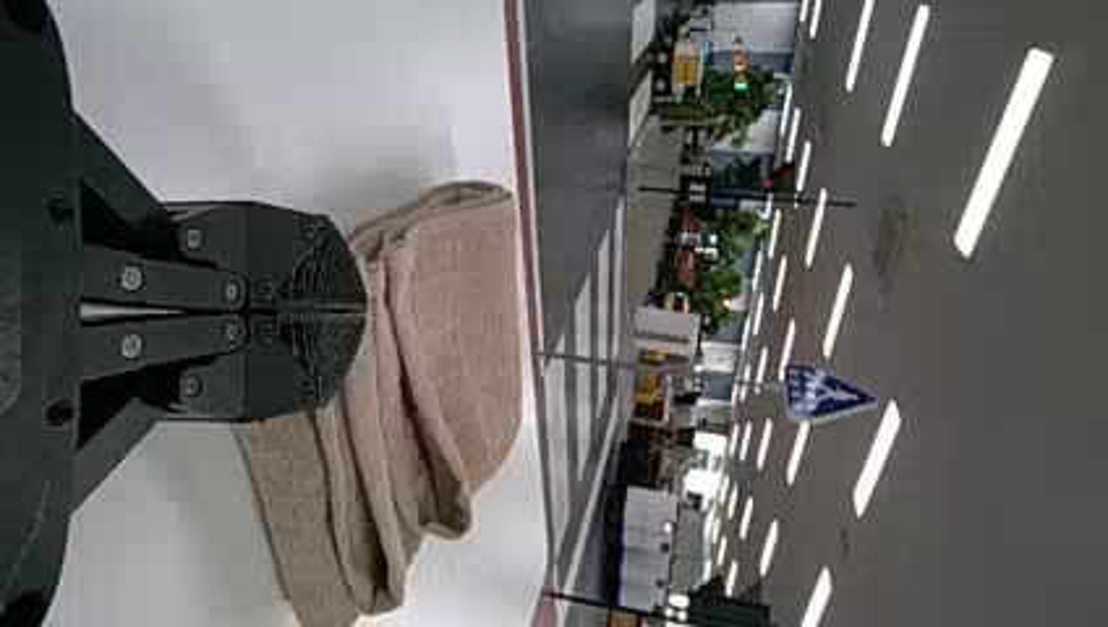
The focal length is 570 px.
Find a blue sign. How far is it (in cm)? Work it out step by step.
Pixel: (824, 398)
Endpoints: (785, 393), (868, 393)
Span in pixels = 868 - 785 = 83 px
Actual span ≈ 46.9 cm
Depth = focal length · actual span / span in pixels = 570 · 46.9 / 83 = 322.1 cm
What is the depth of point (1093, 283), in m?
2.533
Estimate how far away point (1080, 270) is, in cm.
263.3
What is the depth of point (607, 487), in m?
8.005
